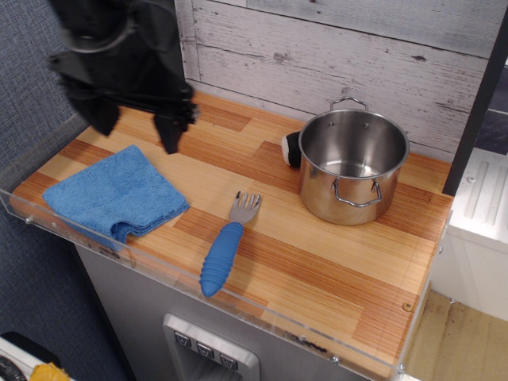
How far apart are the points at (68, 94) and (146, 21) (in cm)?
7.7
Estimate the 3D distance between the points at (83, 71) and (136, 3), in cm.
6.3
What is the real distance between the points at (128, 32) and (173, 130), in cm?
7.4
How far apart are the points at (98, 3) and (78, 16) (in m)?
0.015
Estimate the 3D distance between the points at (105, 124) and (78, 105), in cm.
3.2
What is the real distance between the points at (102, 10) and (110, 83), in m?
0.060
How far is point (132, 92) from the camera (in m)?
0.306
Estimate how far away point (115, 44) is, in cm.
26.5
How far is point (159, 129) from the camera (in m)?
0.329
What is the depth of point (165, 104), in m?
0.314
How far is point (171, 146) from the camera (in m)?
0.348
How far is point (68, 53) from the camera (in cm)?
32.2
